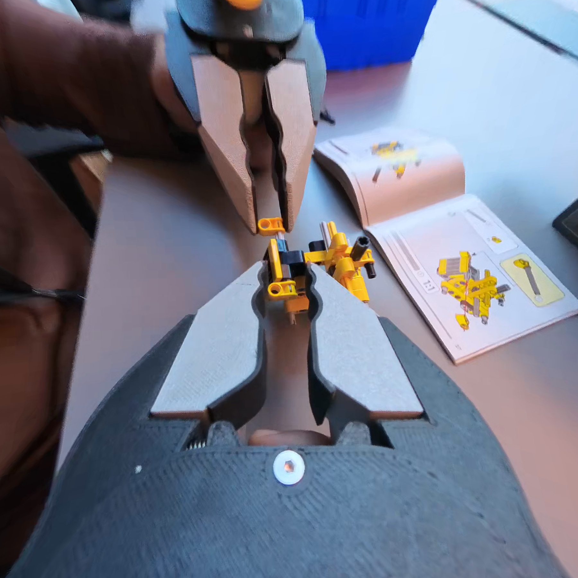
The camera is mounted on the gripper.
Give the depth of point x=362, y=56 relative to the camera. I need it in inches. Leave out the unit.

13.5

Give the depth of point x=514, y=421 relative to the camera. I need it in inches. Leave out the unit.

5.8

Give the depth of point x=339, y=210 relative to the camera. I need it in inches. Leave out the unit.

9.1

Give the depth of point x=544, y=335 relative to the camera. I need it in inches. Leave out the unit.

6.7

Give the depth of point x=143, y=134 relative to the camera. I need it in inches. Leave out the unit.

10.2

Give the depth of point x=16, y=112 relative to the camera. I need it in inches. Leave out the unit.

10.7

